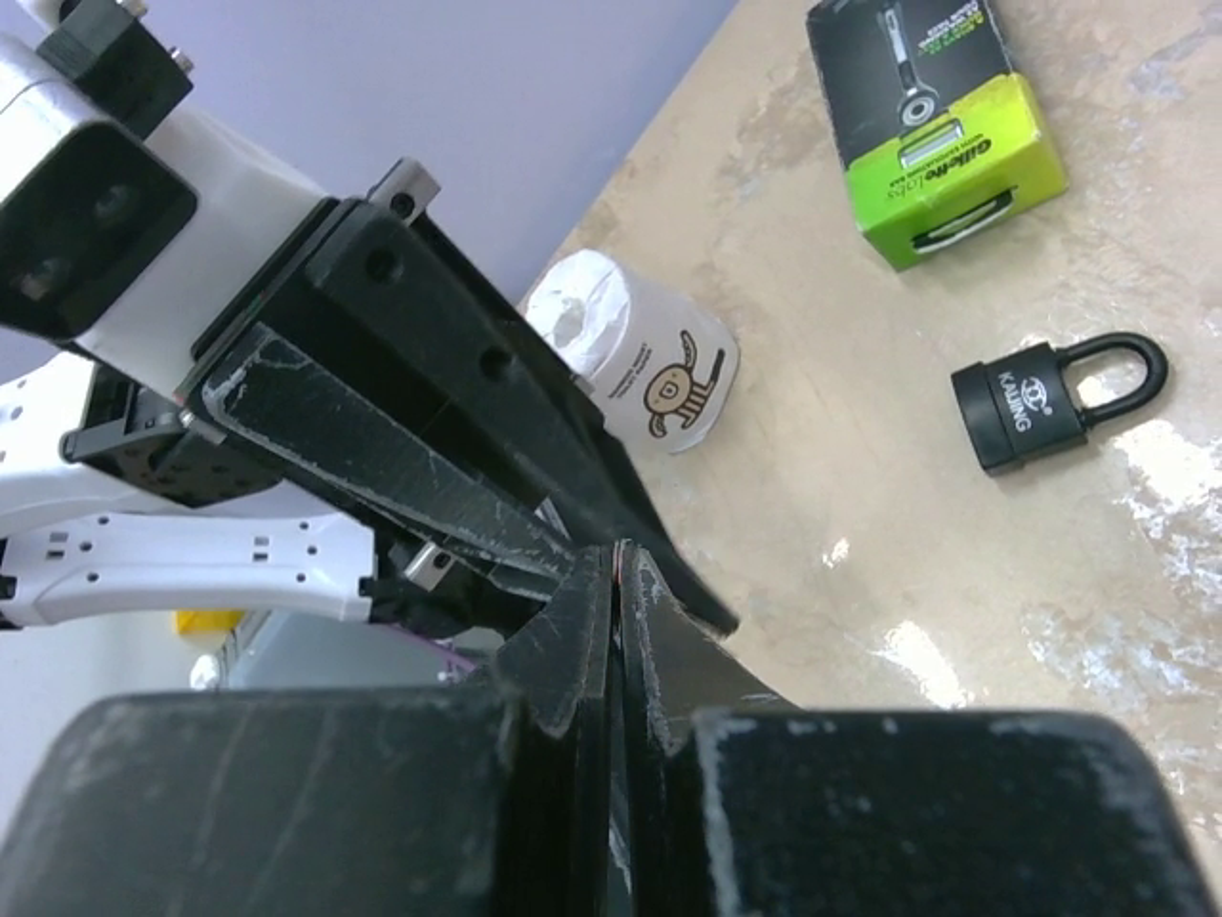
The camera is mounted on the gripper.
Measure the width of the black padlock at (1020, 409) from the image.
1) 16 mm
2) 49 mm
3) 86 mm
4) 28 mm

2)

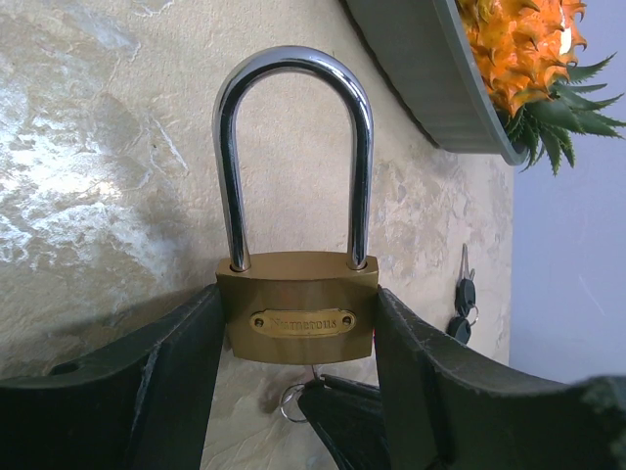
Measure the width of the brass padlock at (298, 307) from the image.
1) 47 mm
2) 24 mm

1)

